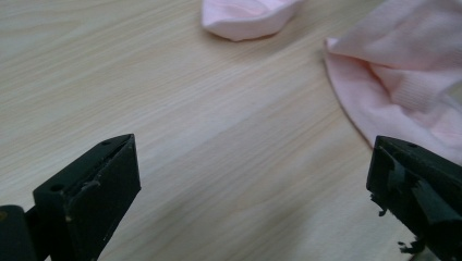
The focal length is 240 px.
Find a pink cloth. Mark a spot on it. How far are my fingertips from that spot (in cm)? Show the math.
Where the fingertips would meet: pixel (251, 146), depth: about 11.4 cm
Pink cloth: pixel (240, 20), depth: about 15.5 cm
Forward = object depth - fingertip depth = 15.5 - 11.4 = 4.1 cm
Right of the fingertips: about -0.4 cm
Down from the fingertips: about -8.0 cm
Total distance = sqrt(forward^2 + right^2 + down^2) = sqrt(4.1^2 + (-0.4)^2 + (-8.0)^2) = 9.0 cm
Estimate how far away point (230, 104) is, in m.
0.15
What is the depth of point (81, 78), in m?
0.15
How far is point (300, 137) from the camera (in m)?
0.14
